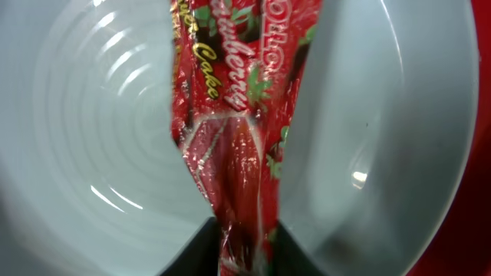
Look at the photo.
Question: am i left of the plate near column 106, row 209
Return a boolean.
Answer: false

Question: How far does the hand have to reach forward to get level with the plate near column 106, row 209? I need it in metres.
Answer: 0.011 m

